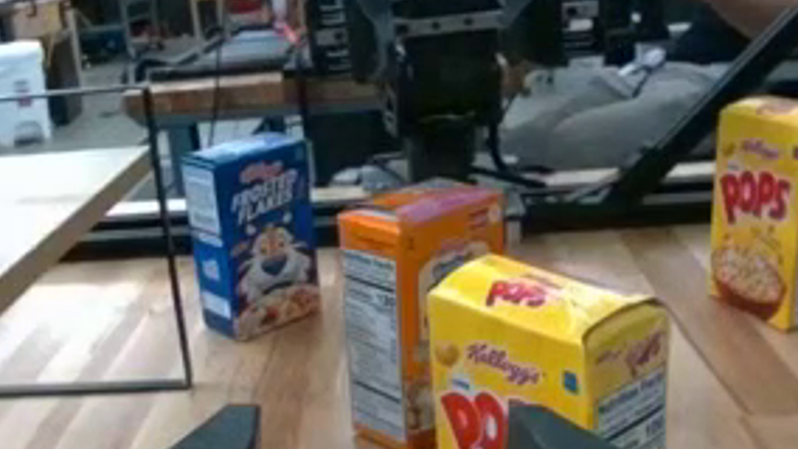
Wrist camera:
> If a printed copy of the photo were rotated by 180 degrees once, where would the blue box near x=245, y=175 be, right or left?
Right.
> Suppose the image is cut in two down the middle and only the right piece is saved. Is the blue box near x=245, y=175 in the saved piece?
No.
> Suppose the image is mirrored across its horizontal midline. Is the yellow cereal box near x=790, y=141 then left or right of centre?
Right.
